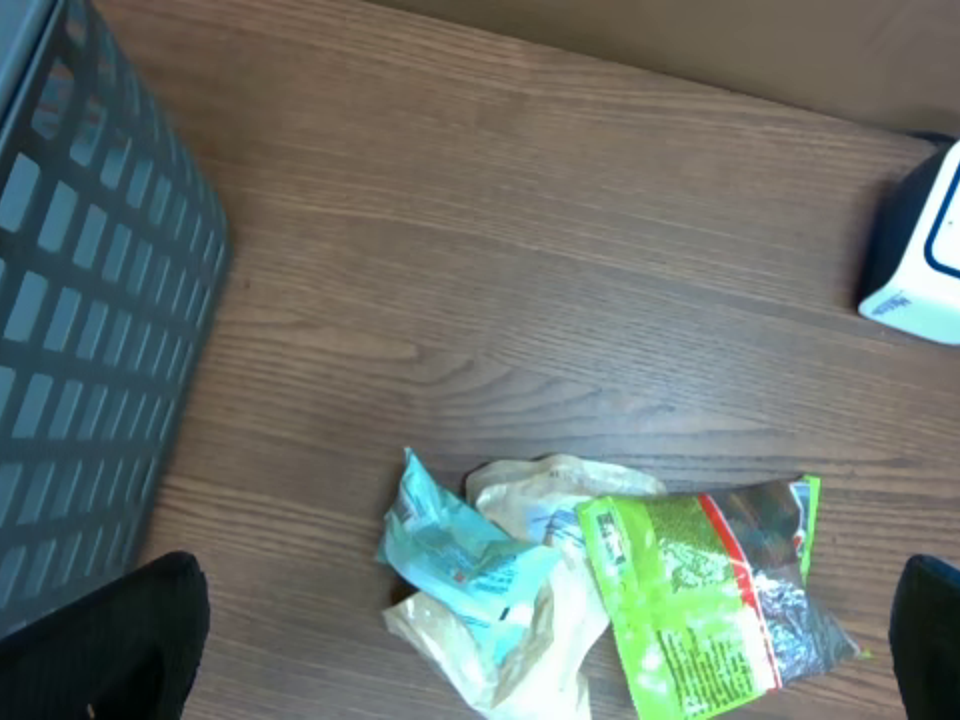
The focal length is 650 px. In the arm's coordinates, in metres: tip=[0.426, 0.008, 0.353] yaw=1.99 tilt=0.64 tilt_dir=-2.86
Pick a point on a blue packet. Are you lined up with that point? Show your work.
Blue packet: at (479, 569)
Going straight down, the gripper lands at: (485, 503)
Error right in the image ≈ -0.004 m
Error up in the image ≈ -0.036 m
Image right, in the arm's axes = (cos(yaw), sin(yaw)) = (cos(1.99), sin(1.99)) = (-0.407, 0.913)
Image up, in the arm's axes = (-sin(yaw), cos(yaw)) = (-0.913, -0.407)
Move = error right × image right + error up × image up = -0.004 × (-0.407, 0.913) + (-0.036) × (-0.913, -0.407) = (0.034, 0.011) m
Goal = tip + move = (0.426, 0.008) + (0.034, 0.011) = (0.460, 0.019) m
Length of the move = √(0.034² + 0.011²) = 0.036 m
Lined up (within 0.02 m)? 0.036 ≥ 0.02, so no
